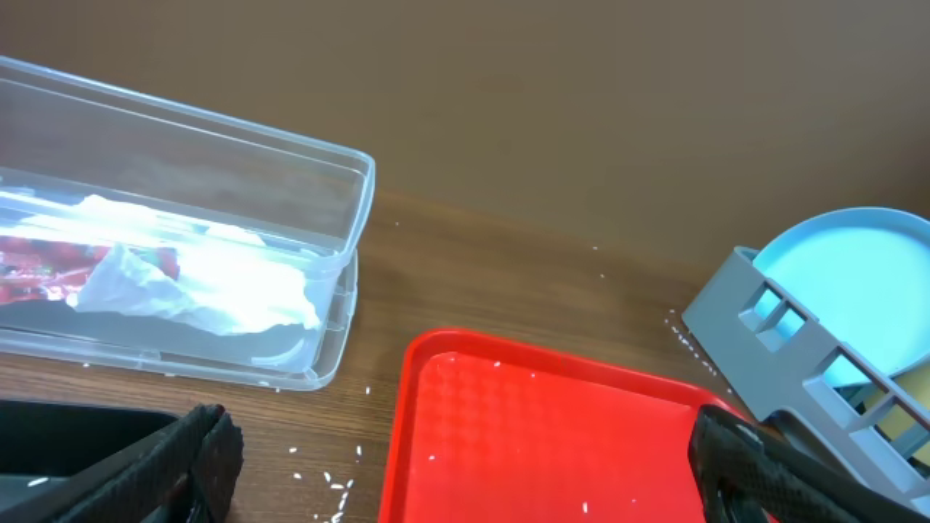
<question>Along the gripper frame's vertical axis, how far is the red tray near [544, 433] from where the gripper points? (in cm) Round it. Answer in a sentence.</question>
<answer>For the arm to point straight at the red tray near [544, 433], its up/down shift in the gripper's frame is 19 cm down.</answer>
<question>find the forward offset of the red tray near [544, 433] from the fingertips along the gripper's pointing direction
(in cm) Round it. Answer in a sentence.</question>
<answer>Counting only the direction the gripper points, the red tray is ahead of the jaw tips by 18 cm.</answer>
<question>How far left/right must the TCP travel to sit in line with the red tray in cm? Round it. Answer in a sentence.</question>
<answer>The lateral offset of the red tray from the gripper fingertips is 6 cm to the right.</answer>
